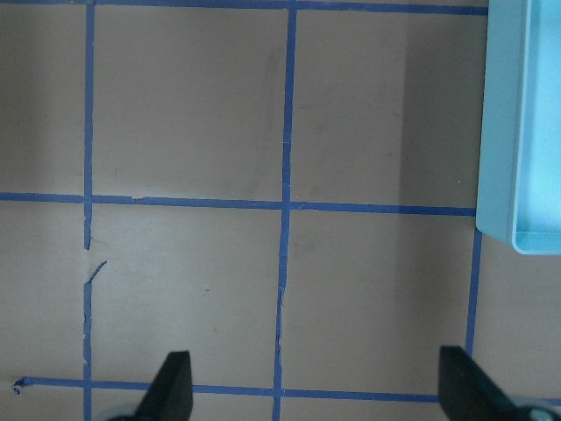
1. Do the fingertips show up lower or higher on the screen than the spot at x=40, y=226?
lower
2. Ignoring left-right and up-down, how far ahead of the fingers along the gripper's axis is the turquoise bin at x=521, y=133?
24.8 cm
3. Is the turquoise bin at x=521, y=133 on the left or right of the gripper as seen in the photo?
right
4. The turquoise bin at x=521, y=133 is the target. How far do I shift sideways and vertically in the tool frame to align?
right by 22.2 cm and up by 11.1 cm
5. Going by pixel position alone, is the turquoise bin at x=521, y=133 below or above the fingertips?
above
